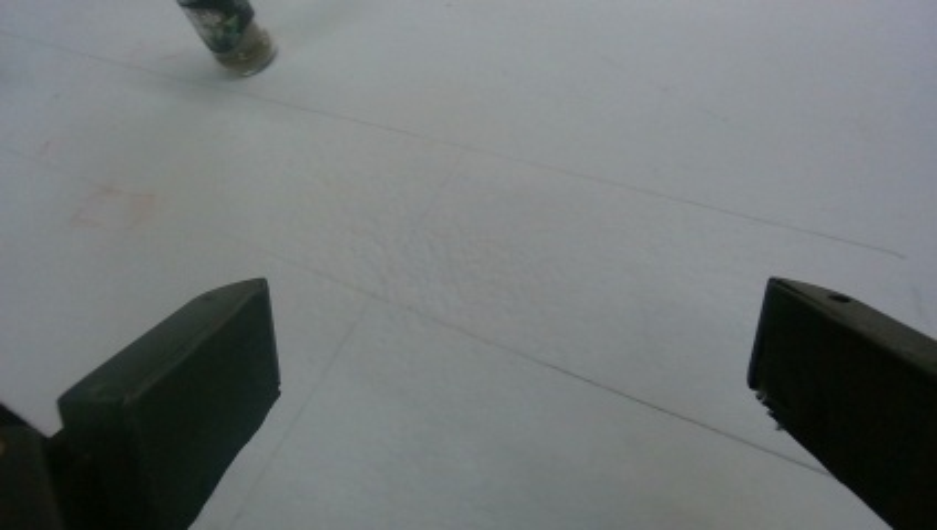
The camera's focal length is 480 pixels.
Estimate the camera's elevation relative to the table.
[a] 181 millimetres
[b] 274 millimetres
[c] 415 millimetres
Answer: [a]
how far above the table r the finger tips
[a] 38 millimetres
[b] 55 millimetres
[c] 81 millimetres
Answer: [c]
